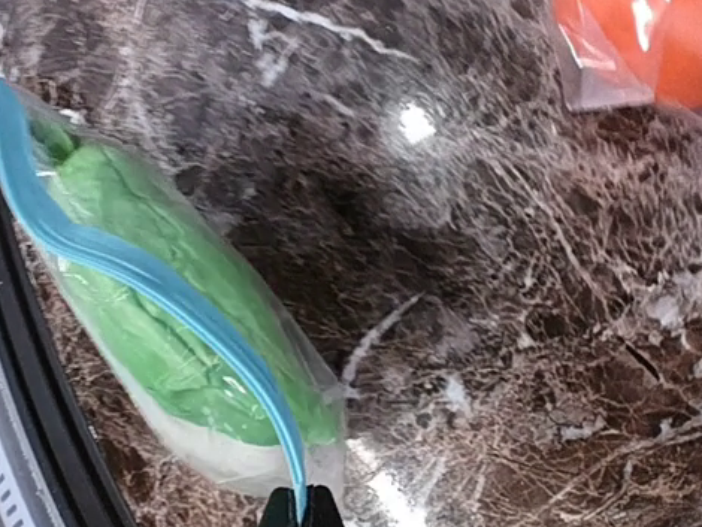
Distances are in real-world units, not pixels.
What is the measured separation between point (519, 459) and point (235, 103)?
7.73 inches

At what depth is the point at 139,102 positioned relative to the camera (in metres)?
0.259

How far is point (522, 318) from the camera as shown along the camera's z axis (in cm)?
17.3

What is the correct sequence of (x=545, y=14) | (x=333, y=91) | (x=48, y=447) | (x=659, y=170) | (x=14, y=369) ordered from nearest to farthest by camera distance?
(x=659, y=170) < (x=545, y=14) < (x=333, y=91) < (x=48, y=447) < (x=14, y=369)

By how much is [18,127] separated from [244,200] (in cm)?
11.0

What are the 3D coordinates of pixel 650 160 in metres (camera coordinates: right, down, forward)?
(0.109, -0.036, 0.162)

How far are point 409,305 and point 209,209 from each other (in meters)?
0.104

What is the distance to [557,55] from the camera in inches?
7.07

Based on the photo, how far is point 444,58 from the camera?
0.197 m

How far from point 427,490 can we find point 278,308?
94mm

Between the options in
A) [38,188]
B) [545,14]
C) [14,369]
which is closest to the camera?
[38,188]

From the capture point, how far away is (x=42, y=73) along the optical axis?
1.008 feet

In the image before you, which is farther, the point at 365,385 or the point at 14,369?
the point at 14,369

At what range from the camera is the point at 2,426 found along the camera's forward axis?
266 millimetres

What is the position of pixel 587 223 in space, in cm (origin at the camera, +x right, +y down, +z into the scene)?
(8.4, -1.4, 16.9)

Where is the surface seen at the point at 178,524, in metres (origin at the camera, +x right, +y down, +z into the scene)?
(-0.078, 0.124, 0.210)

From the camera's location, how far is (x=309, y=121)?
0.708 ft

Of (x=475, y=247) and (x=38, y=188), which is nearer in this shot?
(x=38, y=188)

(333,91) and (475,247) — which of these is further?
(333,91)

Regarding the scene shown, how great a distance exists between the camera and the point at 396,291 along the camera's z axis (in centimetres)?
19.1

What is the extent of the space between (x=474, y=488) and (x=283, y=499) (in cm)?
10.8

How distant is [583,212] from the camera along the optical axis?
170 mm

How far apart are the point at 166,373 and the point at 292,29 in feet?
0.584
